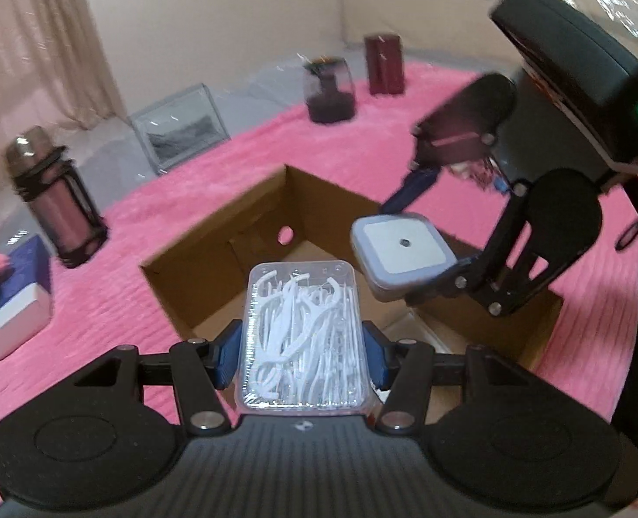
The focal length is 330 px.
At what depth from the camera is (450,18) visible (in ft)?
3.433

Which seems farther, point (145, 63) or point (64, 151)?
point (145, 63)

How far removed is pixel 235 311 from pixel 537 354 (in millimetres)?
340

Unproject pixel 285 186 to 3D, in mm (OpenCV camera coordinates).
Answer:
(-40, -87, 387)

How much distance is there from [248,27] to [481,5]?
102.1 centimetres

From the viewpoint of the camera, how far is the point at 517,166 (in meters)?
0.159

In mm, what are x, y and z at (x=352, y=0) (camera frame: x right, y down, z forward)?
(196, -1368, 1331)

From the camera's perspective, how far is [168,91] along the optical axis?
1.101 meters

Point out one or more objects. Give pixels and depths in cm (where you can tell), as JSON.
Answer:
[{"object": "pink blanket", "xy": [355, 155], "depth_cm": 60.7}, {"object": "open cardboard box", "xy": [207, 250], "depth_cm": 35.0}, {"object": "clear floss pick case", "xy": [303, 338]}]

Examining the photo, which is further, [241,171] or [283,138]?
[283,138]

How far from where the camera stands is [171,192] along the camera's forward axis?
607 millimetres

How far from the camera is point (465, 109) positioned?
0.188 metres

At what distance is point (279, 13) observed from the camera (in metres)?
1.213

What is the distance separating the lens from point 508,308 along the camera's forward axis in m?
0.158

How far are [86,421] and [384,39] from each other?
968 mm

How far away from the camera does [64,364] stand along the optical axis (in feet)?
1.192

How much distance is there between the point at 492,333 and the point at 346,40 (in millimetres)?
1781

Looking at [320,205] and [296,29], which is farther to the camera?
[296,29]
